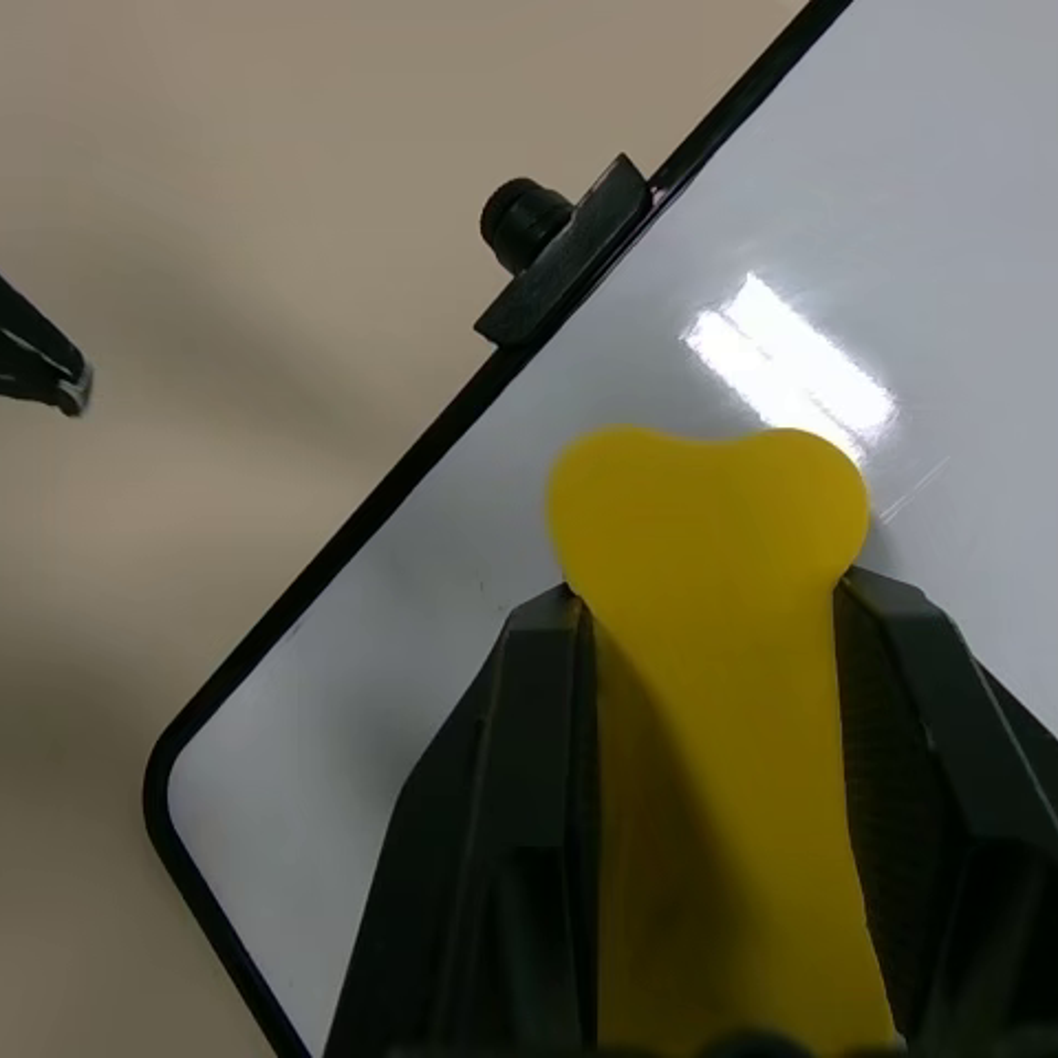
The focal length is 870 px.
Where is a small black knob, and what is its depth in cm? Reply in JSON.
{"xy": [523, 214], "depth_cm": 11.6}
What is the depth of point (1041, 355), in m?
0.10
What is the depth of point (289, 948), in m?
0.12
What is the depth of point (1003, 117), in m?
0.10
